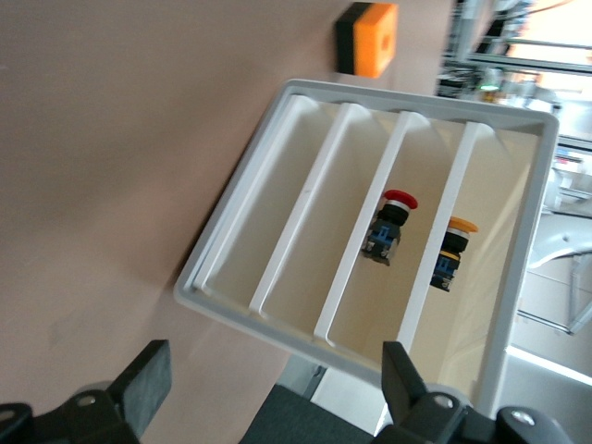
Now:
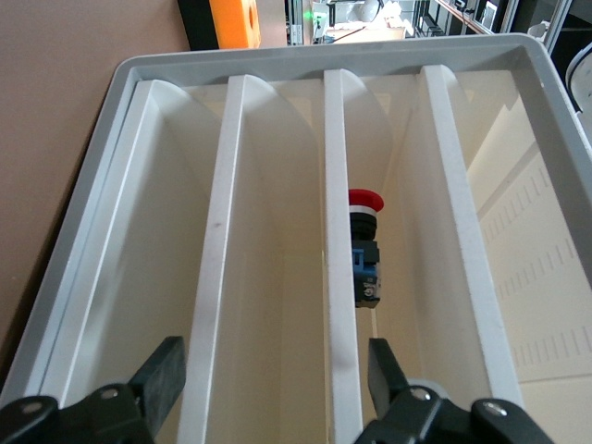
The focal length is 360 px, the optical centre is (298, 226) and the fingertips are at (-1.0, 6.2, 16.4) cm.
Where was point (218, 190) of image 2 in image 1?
[314, 172]
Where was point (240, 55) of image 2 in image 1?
[353, 91]
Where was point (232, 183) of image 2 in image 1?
[323, 170]
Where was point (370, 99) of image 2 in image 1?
[433, 132]
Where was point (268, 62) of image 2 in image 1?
[369, 99]
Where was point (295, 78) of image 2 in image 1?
[385, 110]
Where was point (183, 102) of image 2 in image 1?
[314, 109]
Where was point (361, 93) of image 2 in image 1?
[425, 128]
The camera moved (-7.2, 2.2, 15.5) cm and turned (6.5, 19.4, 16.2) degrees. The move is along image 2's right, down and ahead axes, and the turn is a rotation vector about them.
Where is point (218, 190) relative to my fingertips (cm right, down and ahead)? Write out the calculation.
In image 1: (314, 172)
Lens distortion: small
Corrected for the turn = (314, 172) rotated by (-6.5, -19.4, -16.2) degrees = (180, 227)
Parallax in x = 180 - 218 = -38 px
Pixels from centre = 180 - 298 = -118 px
Depth = (focal length · move right - pixels from centre · move ahead) / parallax = (360 · (-7.2) - (-118) · 15.5) / (-38) = (-2592 - (-1829)) / (-38) = -763 / (-38) = 20.1 cm
Right of the camera = (x - centre x) · depth / focal length = (218 - 298) · 20.1 / 360 = -4.5 cm
Down from the camera = (y - centre y) · depth / focal length = (190 - 226) · 20.1 / 360 = -2.0 cm
From the fingertips = (right, down, depth) - fingertips = (-4.5, -2.0, 20.1) - (-1.0, 6.2, 16.4) = (-3.5, -8.2, 3.7) cm
Is that point where the fingertips would close? no
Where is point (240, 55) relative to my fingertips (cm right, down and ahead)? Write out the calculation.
In image 1: (353, 91)
Lens distortion: small
Corrected for the turn = (353, 91) rotated by (-6.5, -19.4, -16.2) degrees = (198, 141)
Parallax in y = 141 - 55 = 86 px
Pixels from centre = 141 - 226 = -85 px
Depth = (focal length · move down - pixels from centre · move ahead) / parallax = (360 · 2.2 - (-85) · 15.5) / 86 = (792 - (-1317.5)) / 86 = 2109.5 / 86 = 24.5 cm
Right of the camera = (x - centre x) · depth / focal length = (240 - 298) · 24.5 / 360 = -3.9 cm
Down from the camera = (y - centre y) · depth / focal length = (55 - 226) · 24.5 / 360 = -11.6 cm
From the fingertips = (right, down, depth) - fingertips = (-3.9, -11.6, 24.5) - (-1.0, 6.2, 16.4) = (-2.9, -17.8, 8.1) cm
Is that point where the fingertips would close? no
